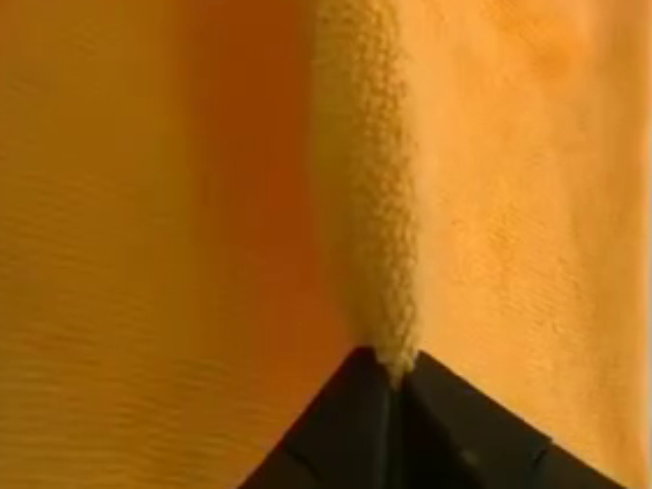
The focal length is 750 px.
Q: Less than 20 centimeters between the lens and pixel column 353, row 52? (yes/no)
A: Yes.
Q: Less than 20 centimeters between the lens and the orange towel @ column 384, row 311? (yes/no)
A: Yes.
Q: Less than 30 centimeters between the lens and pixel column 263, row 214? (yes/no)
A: Yes.
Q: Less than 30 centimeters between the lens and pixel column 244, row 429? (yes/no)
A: Yes.
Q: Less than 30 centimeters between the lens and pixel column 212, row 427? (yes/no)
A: Yes.
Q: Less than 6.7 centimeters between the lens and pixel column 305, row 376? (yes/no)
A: No.
